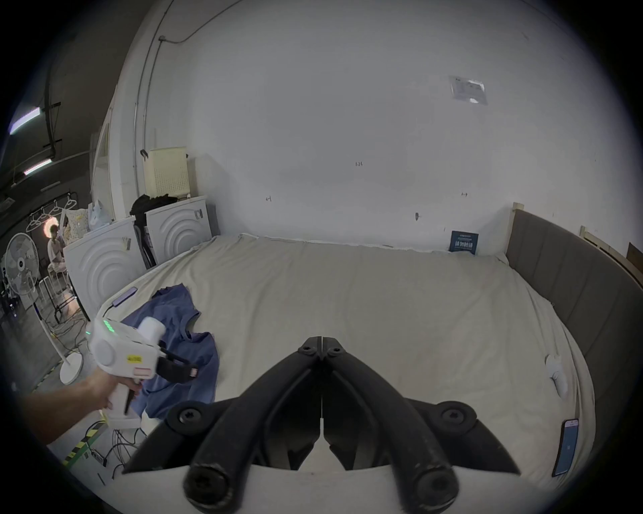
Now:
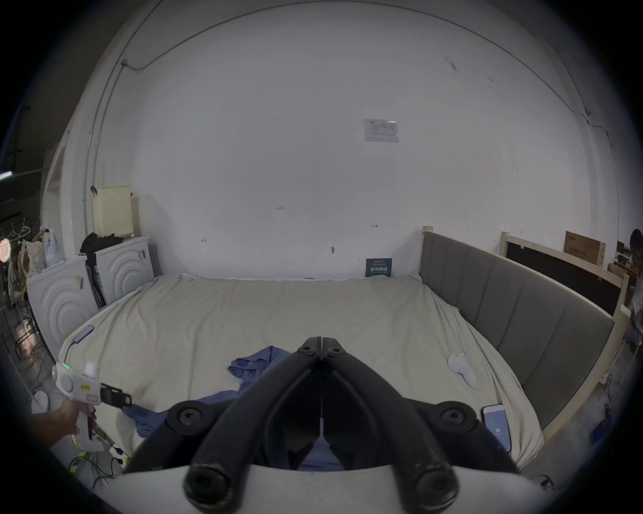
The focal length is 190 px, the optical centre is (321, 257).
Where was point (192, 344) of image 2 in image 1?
[251, 315]
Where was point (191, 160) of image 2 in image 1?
[253, 115]
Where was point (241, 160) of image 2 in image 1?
[312, 112]
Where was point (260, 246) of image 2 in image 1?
[334, 206]
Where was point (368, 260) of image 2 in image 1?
[454, 233]
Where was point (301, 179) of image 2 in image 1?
[383, 133]
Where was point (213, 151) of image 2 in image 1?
[278, 104]
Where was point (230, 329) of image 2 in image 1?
[301, 298]
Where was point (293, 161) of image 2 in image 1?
[373, 113]
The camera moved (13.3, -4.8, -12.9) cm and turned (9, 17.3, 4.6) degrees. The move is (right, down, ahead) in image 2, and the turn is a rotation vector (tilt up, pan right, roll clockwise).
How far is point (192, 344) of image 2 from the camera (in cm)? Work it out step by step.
In image 1: (251, 315)
Lens distortion: too large to triangulate
Depth by eye ≈ 54.6 cm
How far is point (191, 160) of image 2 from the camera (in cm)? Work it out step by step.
In image 1: (253, 115)
Lens distortion: too large to triangulate
Depth by eye ≈ 113.2 cm
